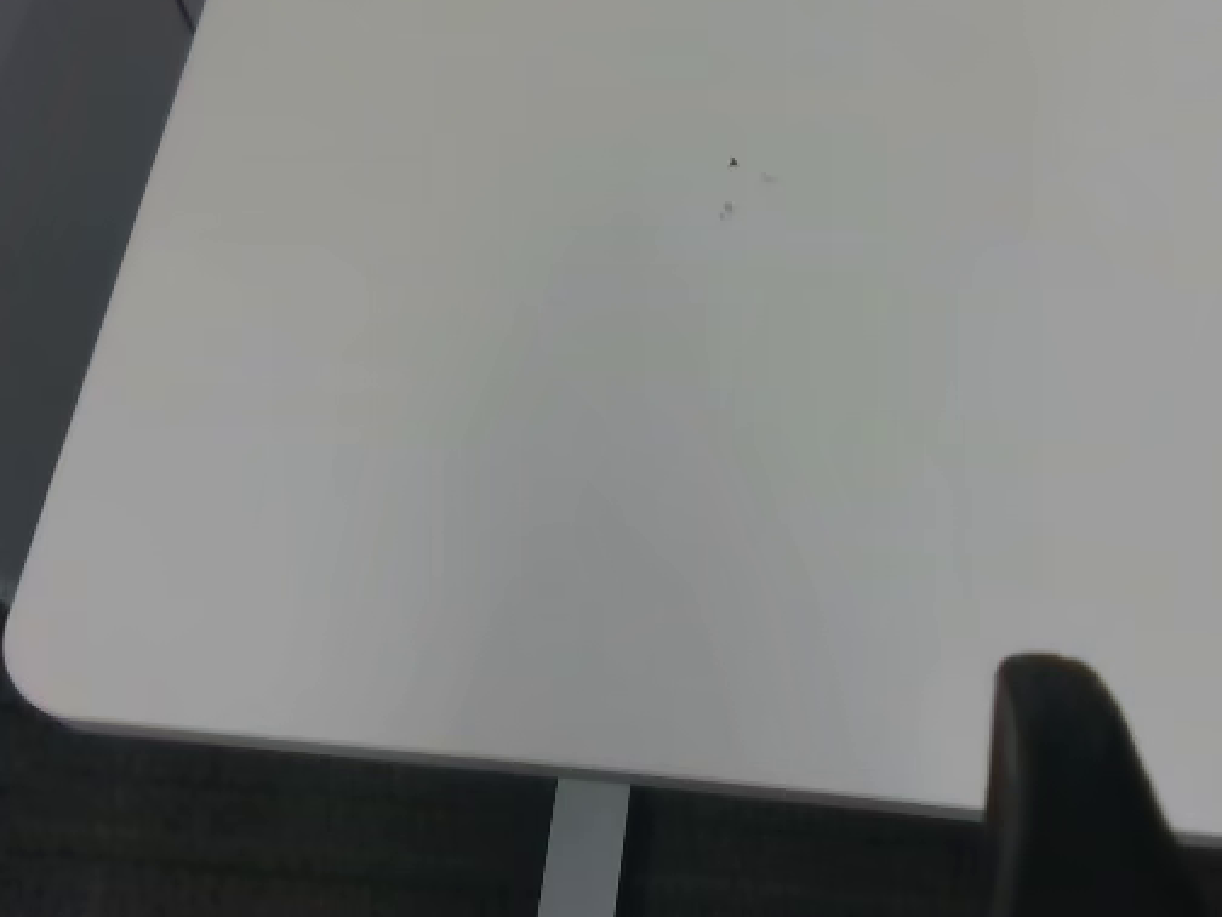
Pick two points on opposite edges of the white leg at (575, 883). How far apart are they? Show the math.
Real size ~ 6.2 cm
Edge pixels: (543, 880), (618, 889)
Apparent size = sqrt((618 - 543)**2 + (889 - 880)**2) = 76 px
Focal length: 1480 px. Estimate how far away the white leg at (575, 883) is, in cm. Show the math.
Depth = focal length * real size / apparent size = 1480 * 6.2 / 76 = 120.7 cm
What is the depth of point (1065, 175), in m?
0.56
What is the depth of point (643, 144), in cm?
57.0
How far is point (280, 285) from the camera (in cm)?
54.6
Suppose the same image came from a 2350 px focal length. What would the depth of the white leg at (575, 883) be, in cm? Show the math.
Depth = focal length * real size / apparent size = 2350 * 6.2 / 76 = 191.7 cm
